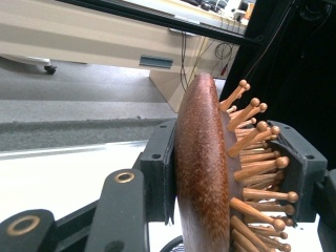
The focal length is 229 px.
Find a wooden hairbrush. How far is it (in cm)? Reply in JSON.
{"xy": [203, 173], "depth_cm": 7.4}
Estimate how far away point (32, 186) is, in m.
0.287
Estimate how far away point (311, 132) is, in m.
1.299
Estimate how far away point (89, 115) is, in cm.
136.0
